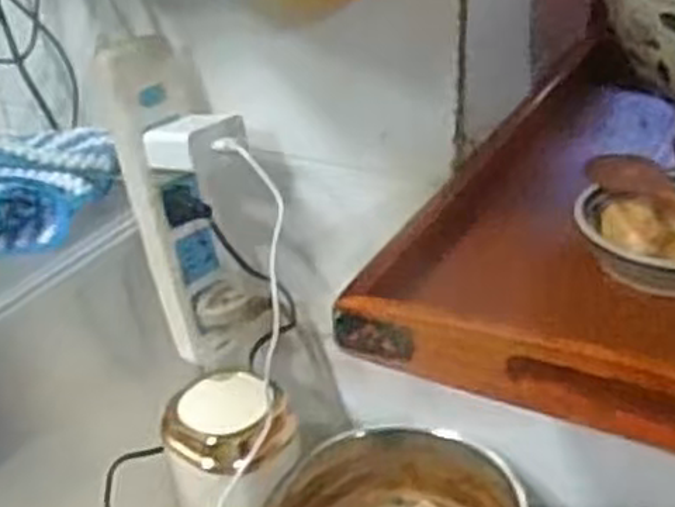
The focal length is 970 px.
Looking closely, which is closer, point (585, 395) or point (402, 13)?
point (585, 395)

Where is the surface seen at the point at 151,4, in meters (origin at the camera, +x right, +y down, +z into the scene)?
(-0.136, -0.180, 0.701)

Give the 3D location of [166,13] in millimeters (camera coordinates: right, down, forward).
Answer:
(-124, -173, 697)

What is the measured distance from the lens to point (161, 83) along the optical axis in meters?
0.681

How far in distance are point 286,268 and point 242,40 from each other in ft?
0.564

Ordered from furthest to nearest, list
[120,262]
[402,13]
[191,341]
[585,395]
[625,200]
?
1. [120,262]
2. [191,341]
3. [402,13]
4. [625,200]
5. [585,395]

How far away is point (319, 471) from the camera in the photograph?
0.720m

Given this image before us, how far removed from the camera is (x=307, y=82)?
0.672m

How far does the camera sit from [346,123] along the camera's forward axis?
670 mm

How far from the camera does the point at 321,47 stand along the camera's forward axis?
0.645 m

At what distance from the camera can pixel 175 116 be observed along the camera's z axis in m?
0.680

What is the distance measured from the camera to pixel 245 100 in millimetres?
706

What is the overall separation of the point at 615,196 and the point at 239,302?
279mm

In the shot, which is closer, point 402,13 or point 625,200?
point 625,200

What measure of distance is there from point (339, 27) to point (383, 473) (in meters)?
0.360

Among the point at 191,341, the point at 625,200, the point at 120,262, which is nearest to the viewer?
the point at 625,200

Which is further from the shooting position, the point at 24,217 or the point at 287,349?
the point at 287,349

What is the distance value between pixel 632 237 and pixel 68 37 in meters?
0.458

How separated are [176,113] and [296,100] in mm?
85

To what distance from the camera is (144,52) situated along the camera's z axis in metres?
0.678

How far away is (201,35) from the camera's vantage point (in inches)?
27.50

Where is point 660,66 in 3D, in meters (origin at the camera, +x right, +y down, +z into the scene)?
(0.195, -0.113, 0.602)

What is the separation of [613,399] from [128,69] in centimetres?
39.5
